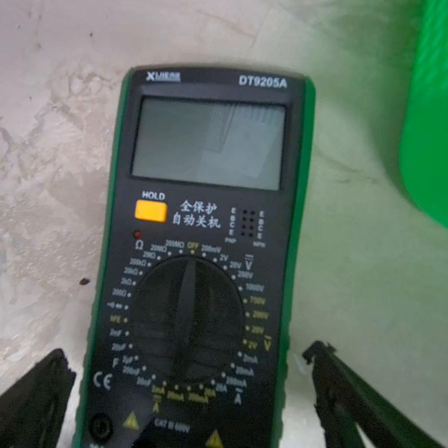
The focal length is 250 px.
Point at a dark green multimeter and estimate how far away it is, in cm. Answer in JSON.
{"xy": [204, 233], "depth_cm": 10.2}
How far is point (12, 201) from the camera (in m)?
0.145
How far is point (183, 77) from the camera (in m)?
0.114
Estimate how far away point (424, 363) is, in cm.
11.4
